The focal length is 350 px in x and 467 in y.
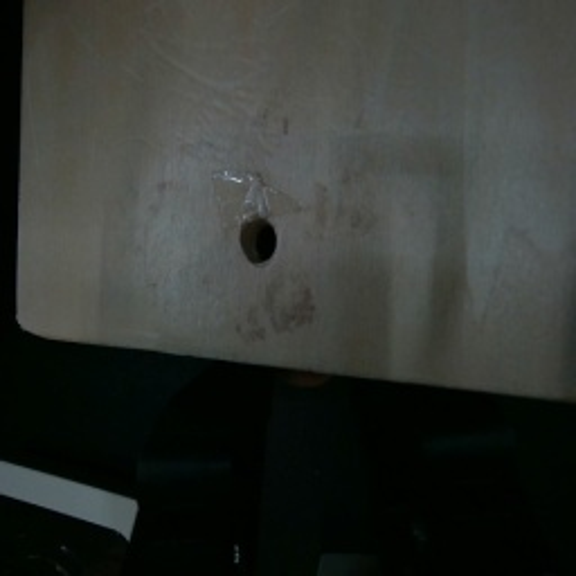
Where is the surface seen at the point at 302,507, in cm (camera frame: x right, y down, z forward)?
(0.6, 8.0, 16.9)

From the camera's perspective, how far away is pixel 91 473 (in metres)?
0.178

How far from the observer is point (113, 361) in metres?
0.182

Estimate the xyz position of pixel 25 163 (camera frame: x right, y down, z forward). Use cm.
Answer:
(-6.0, -2.1, 7.9)

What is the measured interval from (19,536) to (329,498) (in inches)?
6.32

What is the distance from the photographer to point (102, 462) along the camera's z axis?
181 millimetres

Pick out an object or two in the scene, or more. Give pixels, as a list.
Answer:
- drawer [313, 203]

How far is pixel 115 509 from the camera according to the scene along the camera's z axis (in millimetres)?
165

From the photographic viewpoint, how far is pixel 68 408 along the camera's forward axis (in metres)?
0.188

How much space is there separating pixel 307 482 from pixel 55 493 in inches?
5.02

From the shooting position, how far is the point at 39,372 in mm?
192

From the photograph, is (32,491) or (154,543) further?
(32,491)

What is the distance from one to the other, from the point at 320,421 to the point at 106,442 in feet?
0.364

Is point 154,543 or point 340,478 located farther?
point 340,478

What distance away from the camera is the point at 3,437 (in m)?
0.198

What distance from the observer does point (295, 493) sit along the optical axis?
6.68 inches

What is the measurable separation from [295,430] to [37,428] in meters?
0.144
